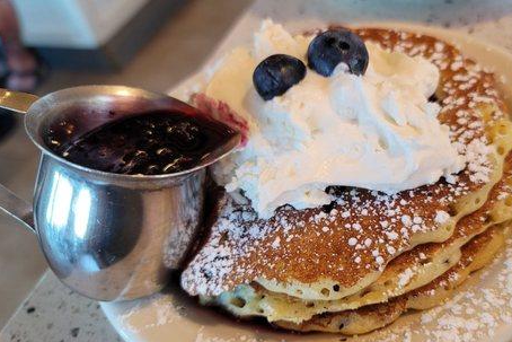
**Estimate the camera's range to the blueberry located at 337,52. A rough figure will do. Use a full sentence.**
The picture puts the blueberry located at 337,52 at a depth of 27 cm.

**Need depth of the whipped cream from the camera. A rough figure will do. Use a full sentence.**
From where the picture was taken, the whipped cream is about 26 cm away.

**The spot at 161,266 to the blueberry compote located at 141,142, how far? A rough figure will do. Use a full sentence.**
In the real scene, the spot at 161,266 and the blueberry compote located at 141,142 are separated by 4 cm, point to point.

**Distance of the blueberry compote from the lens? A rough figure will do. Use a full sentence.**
The blueberry compote lies at roughly 25 cm from the camera.

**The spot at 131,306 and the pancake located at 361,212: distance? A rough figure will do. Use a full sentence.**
The segment joining the spot at 131,306 and the pancake located at 361,212 has a length of 8 cm.

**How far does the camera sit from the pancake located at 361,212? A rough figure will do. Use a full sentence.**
The distance between the camera and the pancake located at 361,212 comes out to 26 cm.

